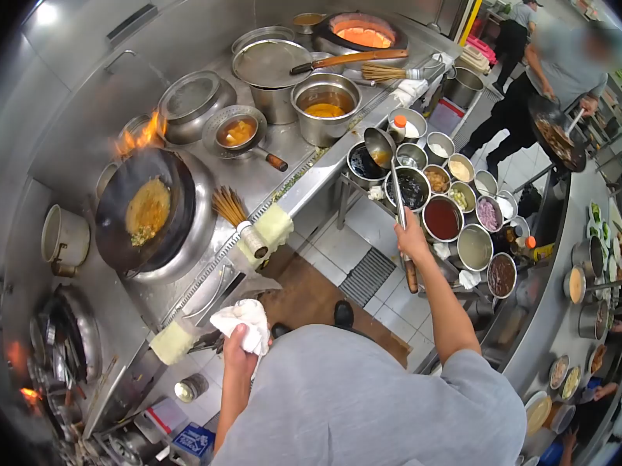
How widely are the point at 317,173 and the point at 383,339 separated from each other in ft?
3.919

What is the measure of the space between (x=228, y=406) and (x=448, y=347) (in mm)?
455

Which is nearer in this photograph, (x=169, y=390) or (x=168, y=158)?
(x=168, y=158)

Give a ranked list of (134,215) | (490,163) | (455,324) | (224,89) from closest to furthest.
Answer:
(455,324)
(134,215)
(224,89)
(490,163)

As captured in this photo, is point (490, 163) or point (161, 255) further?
point (490, 163)

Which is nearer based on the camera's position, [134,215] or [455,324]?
[455,324]

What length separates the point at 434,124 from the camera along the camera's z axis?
5.767 ft

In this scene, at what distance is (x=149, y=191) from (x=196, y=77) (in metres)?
0.605

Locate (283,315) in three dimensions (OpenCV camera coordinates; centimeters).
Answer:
(-18.3, 53.9, 149.3)

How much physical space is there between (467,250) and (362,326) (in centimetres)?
91.1

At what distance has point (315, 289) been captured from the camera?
152.4 centimetres

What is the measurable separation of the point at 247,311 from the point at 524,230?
1042 mm

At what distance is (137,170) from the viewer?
722 mm

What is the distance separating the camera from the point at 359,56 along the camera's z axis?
0.636 metres

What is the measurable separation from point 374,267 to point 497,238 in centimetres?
97.5

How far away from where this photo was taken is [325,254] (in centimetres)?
159.0

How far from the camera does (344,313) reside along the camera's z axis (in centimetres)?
145.3

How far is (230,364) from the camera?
37.8 cm

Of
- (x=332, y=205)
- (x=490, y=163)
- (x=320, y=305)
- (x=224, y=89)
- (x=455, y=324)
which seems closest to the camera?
(x=455, y=324)

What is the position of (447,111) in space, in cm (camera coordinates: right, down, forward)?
(109.7, -99.7, 151.8)

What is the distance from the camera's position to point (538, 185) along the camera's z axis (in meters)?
1.606

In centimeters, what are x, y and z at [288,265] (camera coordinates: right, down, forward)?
(-14.9, 20.8, 154.0)

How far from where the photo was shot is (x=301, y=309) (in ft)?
4.890
